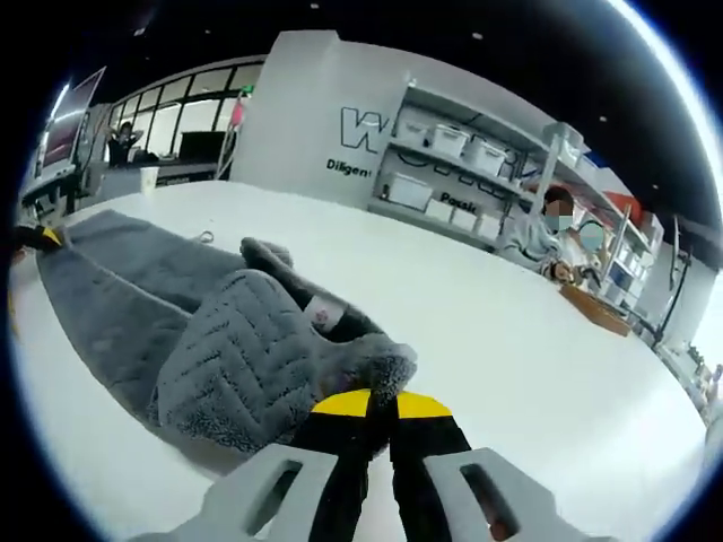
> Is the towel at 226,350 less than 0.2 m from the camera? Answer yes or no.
yes
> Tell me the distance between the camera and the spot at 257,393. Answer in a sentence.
Seen from the camera, the spot at 257,393 lies at a depth of 0.101 m.
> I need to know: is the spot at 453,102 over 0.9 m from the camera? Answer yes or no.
yes
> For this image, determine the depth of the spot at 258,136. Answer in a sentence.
The spot at 258,136 is at a depth of 2.074 m.
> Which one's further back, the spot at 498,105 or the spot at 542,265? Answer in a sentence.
Given the spot at 498,105 and the spot at 542,265, the farther one from the lens is the spot at 498,105.
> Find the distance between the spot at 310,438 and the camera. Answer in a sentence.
The z-distance from the camera to the spot at 310,438 is 0.064 m.
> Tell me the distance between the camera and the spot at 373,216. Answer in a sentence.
The distance between the lens and the spot at 373,216 is 0.860 m.
